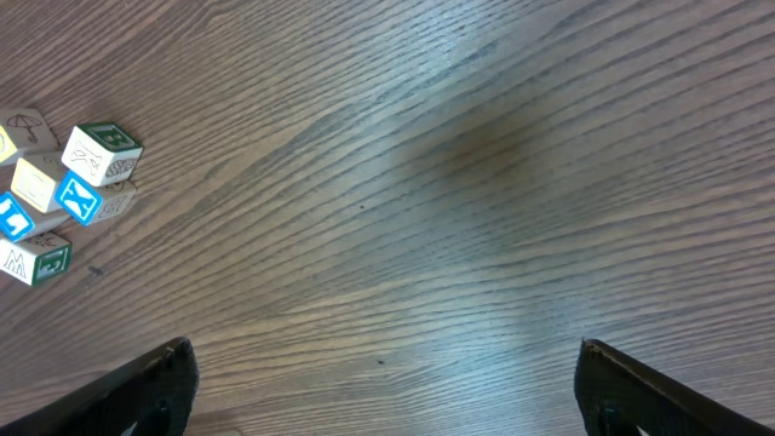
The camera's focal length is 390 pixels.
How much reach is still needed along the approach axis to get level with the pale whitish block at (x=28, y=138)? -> ~197 millimeters.
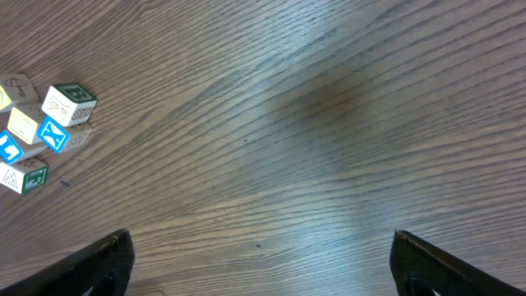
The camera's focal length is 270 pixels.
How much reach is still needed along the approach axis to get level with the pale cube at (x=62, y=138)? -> ~173 millimeters.
